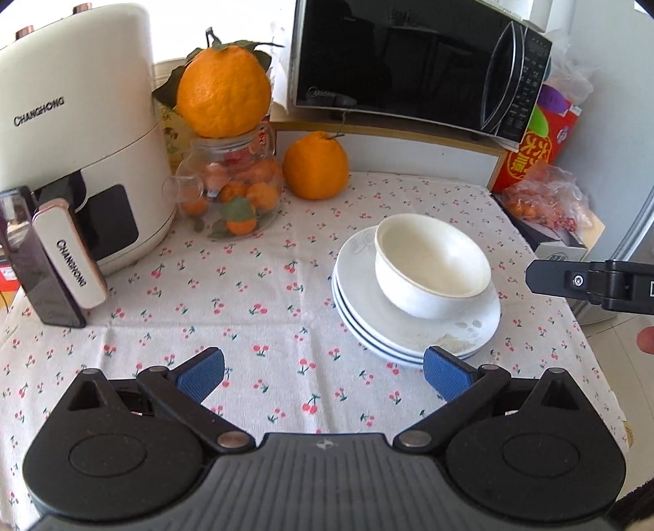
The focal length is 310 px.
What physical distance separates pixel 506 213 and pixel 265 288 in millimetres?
672

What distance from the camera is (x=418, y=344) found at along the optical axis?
25.4 cm

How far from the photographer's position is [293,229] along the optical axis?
1.251 ft

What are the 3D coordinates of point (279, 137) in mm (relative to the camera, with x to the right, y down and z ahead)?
(-78, -214, 481)

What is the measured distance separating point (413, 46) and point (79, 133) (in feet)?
1.437

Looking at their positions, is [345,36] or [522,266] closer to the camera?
[345,36]

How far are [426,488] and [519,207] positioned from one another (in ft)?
2.612

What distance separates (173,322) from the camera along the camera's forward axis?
10.55 inches

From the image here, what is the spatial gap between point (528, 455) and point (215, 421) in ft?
0.237

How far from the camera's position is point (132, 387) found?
8.1 centimetres

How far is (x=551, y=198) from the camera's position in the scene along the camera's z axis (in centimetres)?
60.1

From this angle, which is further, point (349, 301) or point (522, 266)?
point (522, 266)

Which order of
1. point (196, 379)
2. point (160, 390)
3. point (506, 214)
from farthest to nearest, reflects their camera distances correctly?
point (506, 214) > point (196, 379) > point (160, 390)

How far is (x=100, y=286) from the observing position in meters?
0.229

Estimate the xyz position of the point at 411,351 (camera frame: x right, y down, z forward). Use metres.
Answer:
(0.067, 0.067, 0.231)

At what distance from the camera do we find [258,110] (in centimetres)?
26.6

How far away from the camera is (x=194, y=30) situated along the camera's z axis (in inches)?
16.21

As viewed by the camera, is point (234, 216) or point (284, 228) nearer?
point (234, 216)

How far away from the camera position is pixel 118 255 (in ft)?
0.921

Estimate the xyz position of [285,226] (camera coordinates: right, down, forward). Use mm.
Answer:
(-52, -49, 382)

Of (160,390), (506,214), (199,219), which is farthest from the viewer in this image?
(506,214)

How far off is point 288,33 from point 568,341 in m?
0.578

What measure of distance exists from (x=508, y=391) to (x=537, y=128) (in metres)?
0.679
